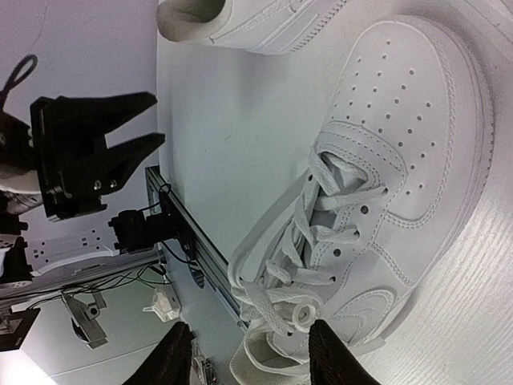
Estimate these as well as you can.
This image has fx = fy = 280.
- Exercise: find the lateral displacement from the fingertips to the shoe at (269, 27).
- 0.5 in right
- Looking at the wrist camera feed, what's the up/down separation between the shoe at (269, 27) and the gripper's pointing line?
[A] 4.6 in up
[B] 4.6 in down
- A
- What is the distance between the camera and the shoe at (269, 27)?
[A] 3.4 in
[B] 6.8 in
- B
